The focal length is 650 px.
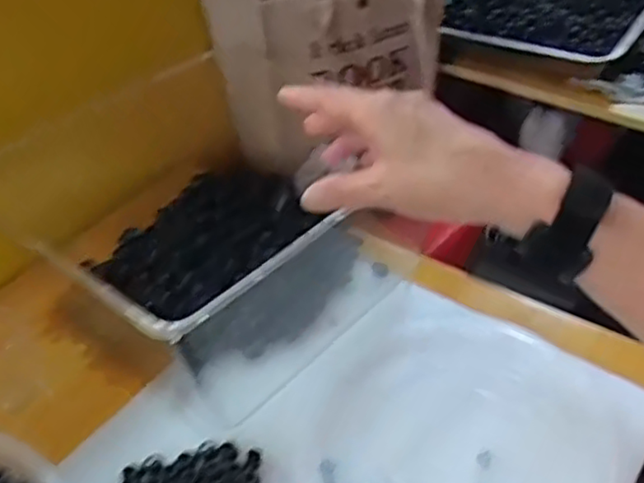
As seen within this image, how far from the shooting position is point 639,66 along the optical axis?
2.724 ft

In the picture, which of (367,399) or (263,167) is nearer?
(367,399)

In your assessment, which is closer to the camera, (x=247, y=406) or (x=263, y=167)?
(x=247, y=406)

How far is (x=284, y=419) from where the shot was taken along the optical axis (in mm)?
535

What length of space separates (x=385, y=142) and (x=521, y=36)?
0.536m

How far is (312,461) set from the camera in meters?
0.499

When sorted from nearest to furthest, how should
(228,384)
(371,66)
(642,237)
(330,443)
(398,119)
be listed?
1. (642,237)
2. (398,119)
3. (330,443)
4. (228,384)
5. (371,66)

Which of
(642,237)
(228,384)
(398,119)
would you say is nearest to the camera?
(642,237)

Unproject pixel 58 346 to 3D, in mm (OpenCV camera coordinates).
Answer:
(-244, 101, 643)

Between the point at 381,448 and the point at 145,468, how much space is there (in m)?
0.184

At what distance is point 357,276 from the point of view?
0.659 m

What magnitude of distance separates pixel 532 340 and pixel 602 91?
39.9 cm

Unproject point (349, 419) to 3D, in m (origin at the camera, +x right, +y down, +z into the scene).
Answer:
(0.023, 0.147, 0.532)

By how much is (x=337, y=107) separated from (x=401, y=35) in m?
0.438

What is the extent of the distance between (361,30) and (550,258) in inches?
19.74

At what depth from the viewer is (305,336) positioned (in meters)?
0.612

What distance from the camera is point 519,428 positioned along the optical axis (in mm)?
503

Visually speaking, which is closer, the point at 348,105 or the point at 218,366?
the point at 348,105

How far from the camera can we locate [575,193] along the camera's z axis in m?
0.359

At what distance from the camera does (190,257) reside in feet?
2.195

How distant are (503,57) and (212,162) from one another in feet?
1.292

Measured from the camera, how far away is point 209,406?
55.1cm

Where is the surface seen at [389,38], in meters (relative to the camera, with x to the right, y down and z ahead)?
(0.083, -0.238, 0.805)
